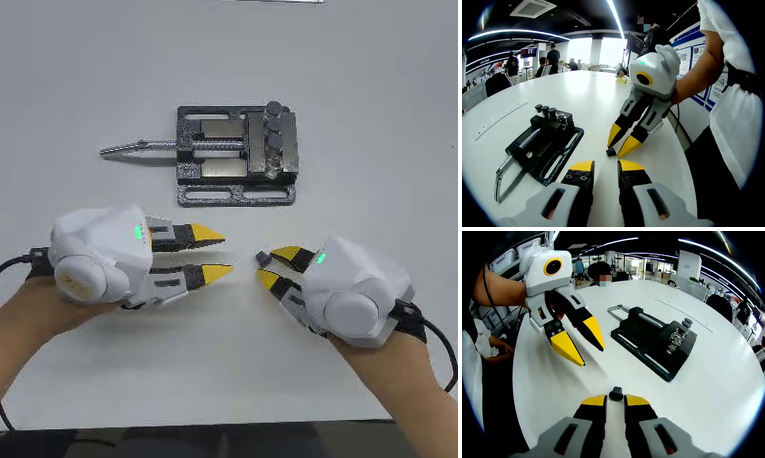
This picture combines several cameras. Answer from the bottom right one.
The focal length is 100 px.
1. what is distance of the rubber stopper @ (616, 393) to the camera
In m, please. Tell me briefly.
0.117 m, roughly.
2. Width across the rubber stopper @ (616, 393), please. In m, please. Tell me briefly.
0.017 m or so.
